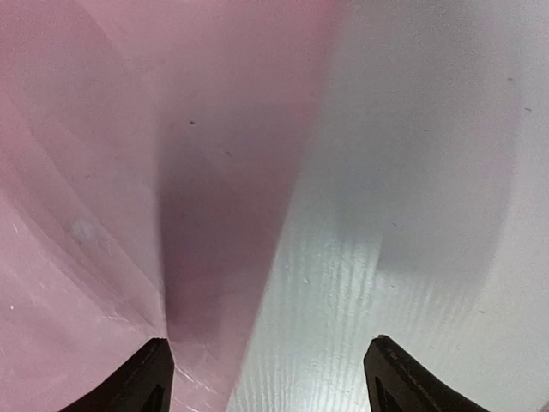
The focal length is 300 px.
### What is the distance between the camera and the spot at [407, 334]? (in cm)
12.4 cm

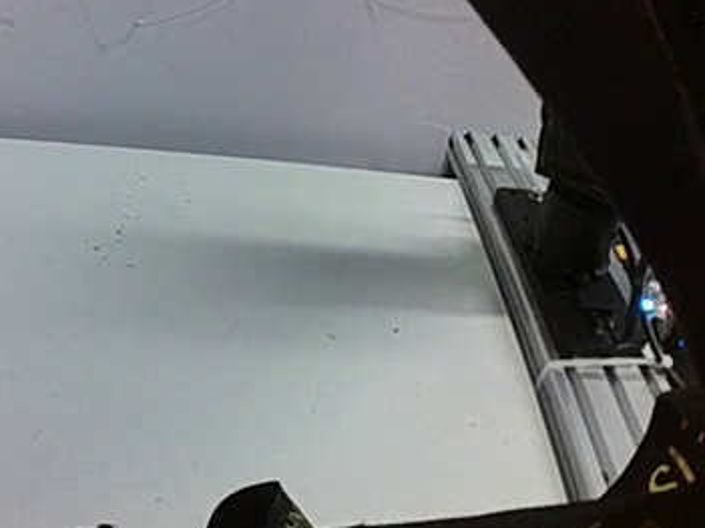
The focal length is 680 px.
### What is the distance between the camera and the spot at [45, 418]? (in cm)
34.3 cm

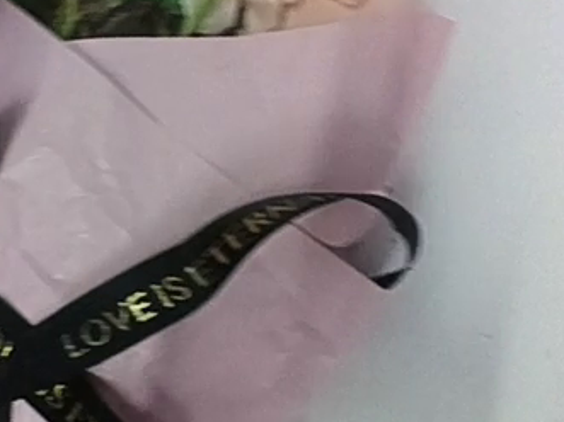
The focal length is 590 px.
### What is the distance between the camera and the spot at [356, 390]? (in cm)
21.8 cm

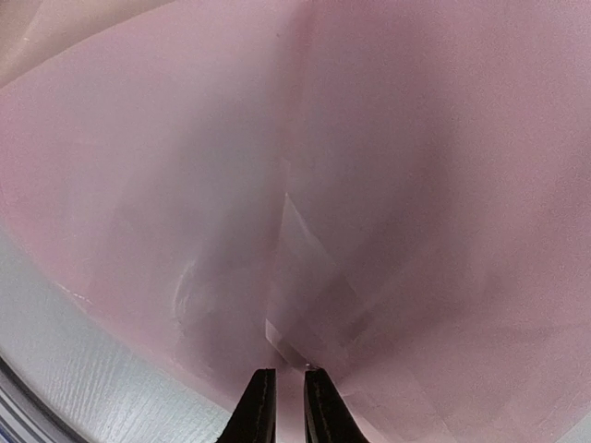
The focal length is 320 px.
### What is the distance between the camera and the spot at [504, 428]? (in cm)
10.0 cm

